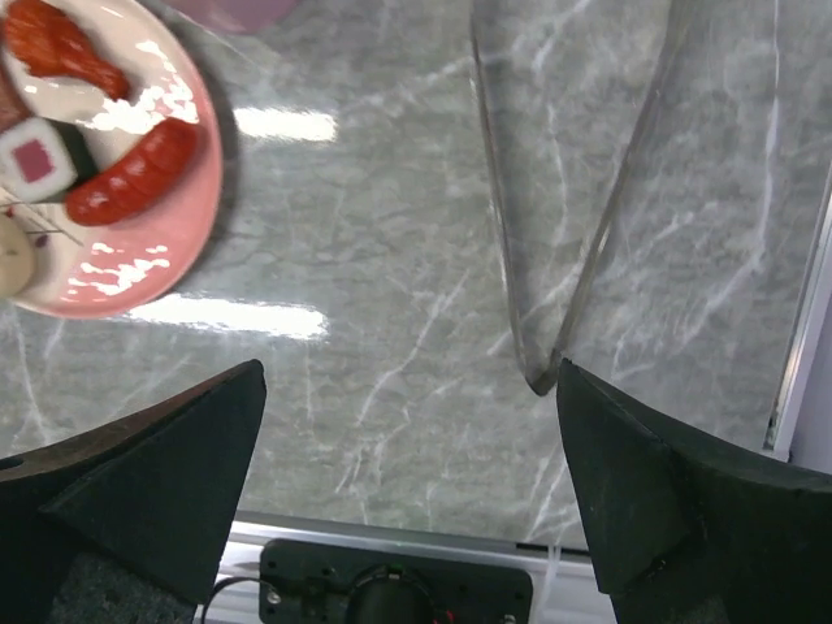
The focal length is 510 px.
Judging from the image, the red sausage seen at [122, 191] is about 9.4cm long.
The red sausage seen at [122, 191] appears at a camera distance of 29.8cm.
